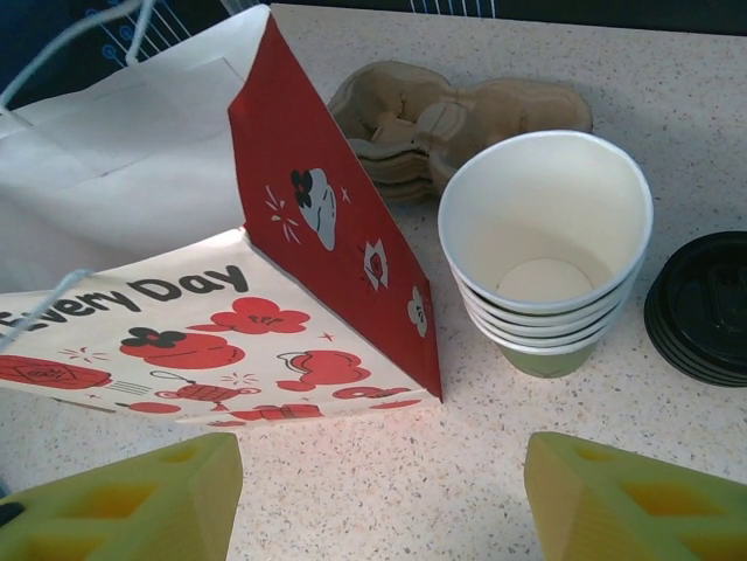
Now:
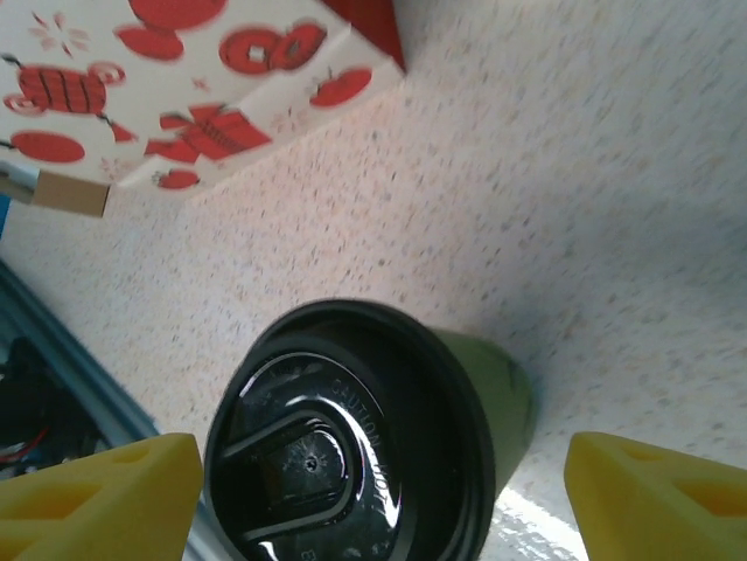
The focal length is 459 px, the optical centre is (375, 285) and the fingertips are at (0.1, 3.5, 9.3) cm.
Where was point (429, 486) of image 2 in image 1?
out of view
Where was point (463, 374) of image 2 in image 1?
out of view
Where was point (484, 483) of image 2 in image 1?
out of view
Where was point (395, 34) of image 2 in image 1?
[438, 371]
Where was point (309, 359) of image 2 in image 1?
out of view
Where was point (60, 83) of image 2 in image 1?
[210, 391]
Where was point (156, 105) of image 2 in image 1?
[263, 401]
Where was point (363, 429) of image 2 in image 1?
out of view
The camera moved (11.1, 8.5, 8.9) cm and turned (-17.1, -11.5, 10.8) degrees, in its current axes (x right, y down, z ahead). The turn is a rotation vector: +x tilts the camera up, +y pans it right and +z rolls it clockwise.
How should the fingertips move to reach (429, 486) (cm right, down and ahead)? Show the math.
Match in image 1: out of view, so can't triangulate
Depth ~ 10.3 cm
Right of the camera = (x - centre x) * depth / focal length = (429 - 375) * 10.3 / 459 = 1.2 cm
Down from the camera = (y - centre y) * depth / focal length = (486 - 285) * 10.3 / 459 = 4.5 cm
Offset = (right, down, depth) - fingertips = (1.2, 4.5, 10.3) - (0.1, 3.5, 9.3) = (1.1, 1.0, 1.0) cm
Between the fingers? maybe
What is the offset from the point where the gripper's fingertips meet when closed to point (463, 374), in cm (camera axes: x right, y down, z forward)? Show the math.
Match in image 1: out of view, so can't triangulate
Depth ~ 11.5 cm
Right of the camera = (x - centre x) * depth / focal length = (463 - 375) * 11.5 / 459 = 2.2 cm
Down from the camera = (y - centre y) * depth / focal length = (374 - 285) * 11.5 / 459 = 2.2 cm
Offset = (right, down, depth) - fingertips = (2.2, 2.2, 11.5) - (0.1, 3.5, 9.3) = (2.1, -1.3, 2.2) cm
Between the fingers? no
